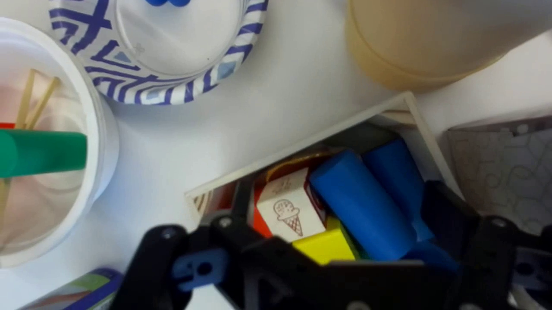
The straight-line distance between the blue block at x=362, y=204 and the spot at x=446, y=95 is 10 cm.
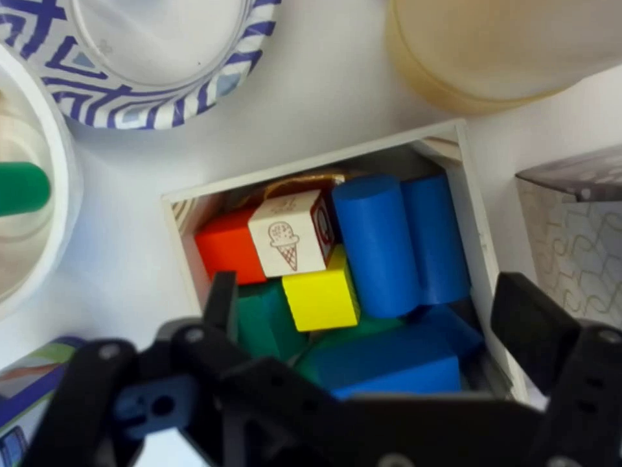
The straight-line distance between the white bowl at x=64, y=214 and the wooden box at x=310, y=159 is 12 cm.
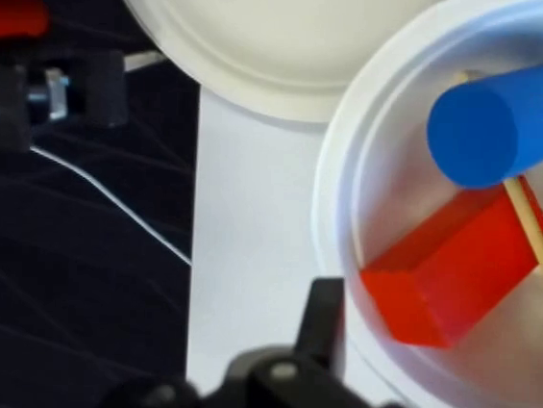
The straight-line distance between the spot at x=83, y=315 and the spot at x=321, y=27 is 133 cm.
